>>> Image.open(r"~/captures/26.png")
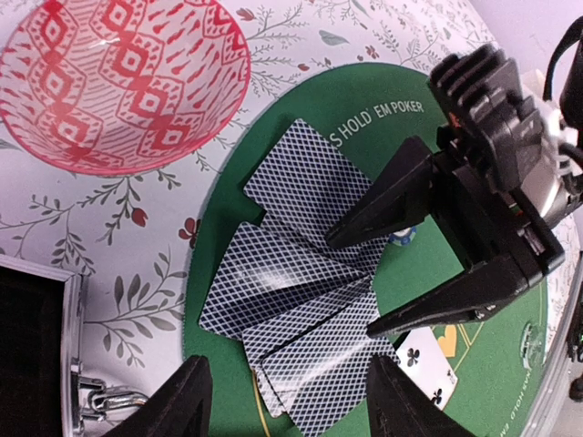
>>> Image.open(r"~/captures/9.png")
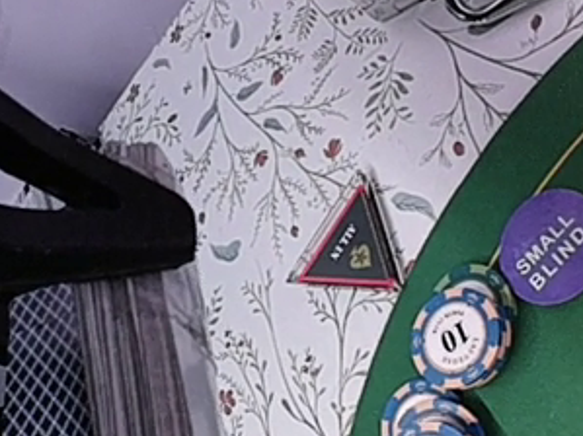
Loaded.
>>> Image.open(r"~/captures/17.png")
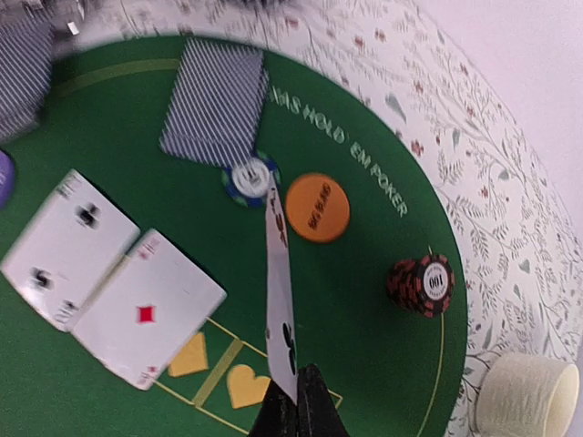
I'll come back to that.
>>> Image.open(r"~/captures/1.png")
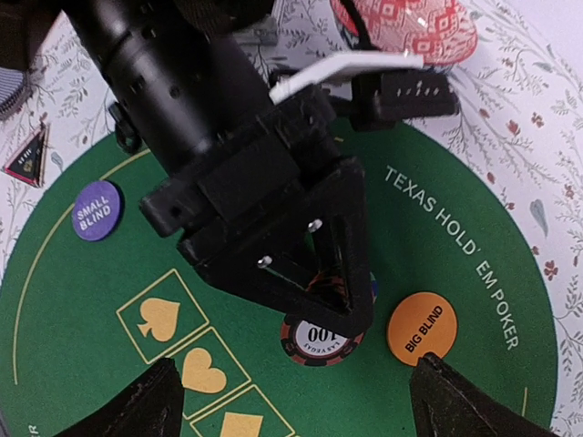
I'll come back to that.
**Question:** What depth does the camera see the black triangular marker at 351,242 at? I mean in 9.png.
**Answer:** Looks like 32.4 cm.

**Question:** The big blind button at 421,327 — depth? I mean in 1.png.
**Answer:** Roughly 17.7 cm.

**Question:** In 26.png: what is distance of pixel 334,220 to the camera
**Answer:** I'd say 19.4 cm.

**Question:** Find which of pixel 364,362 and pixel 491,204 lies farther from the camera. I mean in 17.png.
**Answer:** Pixel 491,204 is the more distant one.

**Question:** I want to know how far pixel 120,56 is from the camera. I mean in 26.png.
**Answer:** Roughly 14.5 cm.

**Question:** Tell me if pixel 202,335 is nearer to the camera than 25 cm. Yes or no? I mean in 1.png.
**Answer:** Yes.

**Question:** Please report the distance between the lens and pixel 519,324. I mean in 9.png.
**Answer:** Roughly 25.3 cm from the viewpoint.

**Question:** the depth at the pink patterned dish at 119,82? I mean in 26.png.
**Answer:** Approximately 14.8 cm.

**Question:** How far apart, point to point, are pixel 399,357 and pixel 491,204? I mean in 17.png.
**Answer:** About 20.8 cm apart.

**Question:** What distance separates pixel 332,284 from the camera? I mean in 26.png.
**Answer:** The camera is 17.6 cm from pixel 332,284.

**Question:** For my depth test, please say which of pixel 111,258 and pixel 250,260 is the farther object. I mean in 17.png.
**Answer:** That's pixel 250,260.

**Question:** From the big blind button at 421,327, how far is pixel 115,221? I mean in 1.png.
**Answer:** Roughly 21.9 cm in a straight line.

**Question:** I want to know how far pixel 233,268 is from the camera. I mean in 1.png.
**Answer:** About 9.9 cm.

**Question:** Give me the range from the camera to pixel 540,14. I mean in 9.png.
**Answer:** Around 29.1 cm.

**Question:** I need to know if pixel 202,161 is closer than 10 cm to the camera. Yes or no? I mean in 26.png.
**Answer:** No.

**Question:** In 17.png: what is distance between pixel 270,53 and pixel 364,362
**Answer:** About 25.9 cm, straight-line.

